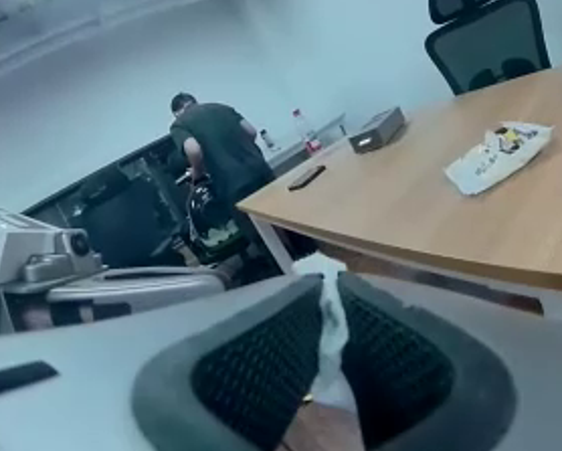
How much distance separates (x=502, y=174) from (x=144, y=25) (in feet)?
11.15

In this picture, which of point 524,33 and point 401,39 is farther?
point 401,39

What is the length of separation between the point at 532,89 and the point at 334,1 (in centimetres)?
207.5

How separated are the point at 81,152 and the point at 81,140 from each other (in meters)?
0.12

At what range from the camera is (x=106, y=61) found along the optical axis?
2561 mm

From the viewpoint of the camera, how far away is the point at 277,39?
2917 mm

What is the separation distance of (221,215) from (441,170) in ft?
5.40

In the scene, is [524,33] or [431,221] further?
[524,33]

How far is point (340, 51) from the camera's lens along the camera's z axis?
231.0 centimetres

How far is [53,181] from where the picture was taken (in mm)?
2664

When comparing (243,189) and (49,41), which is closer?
(243,189)

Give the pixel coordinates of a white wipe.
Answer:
[332, 330]

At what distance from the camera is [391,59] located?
194.3cm

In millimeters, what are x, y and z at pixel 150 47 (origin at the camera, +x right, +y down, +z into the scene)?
(-1386, -1689, 2652)

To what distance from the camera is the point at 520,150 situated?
0.36 m

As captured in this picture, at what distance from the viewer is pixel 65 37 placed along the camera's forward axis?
6.767ft

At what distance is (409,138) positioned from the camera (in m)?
0.84

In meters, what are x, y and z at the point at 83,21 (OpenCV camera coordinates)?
(-1.739, -1.551, 1.997)
